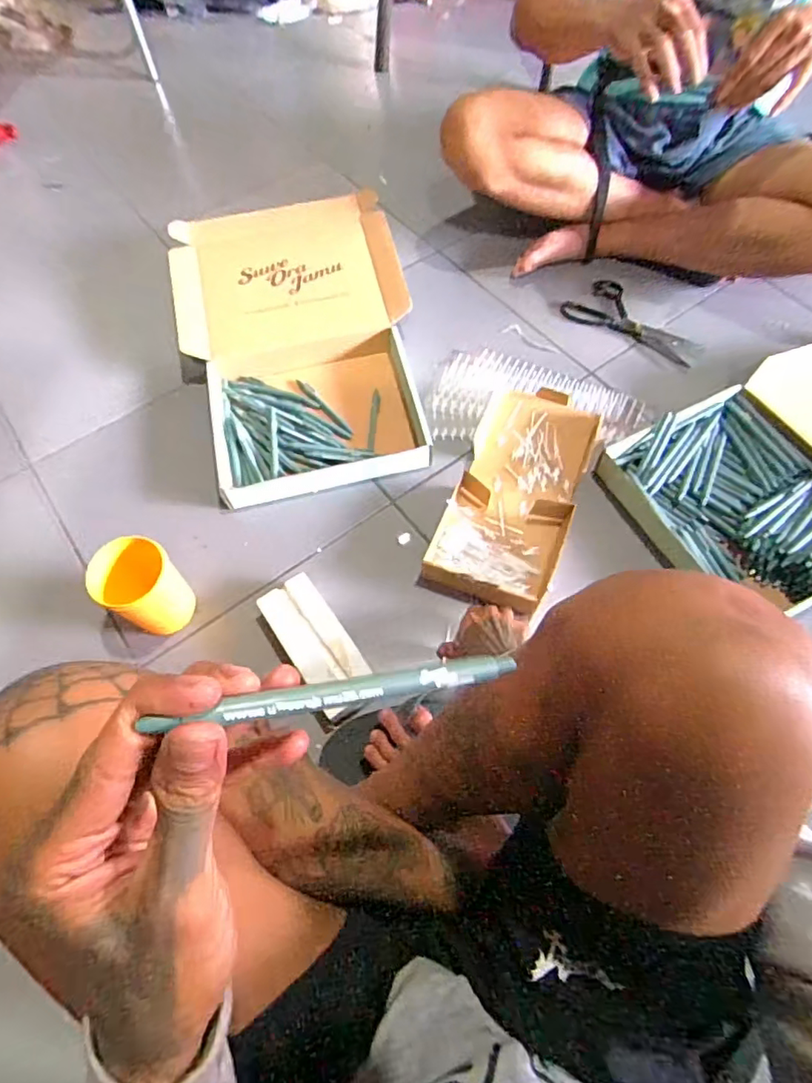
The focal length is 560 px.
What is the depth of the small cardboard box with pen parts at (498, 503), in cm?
78.2
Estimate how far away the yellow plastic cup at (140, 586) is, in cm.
67.9
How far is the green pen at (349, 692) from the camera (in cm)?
21.4
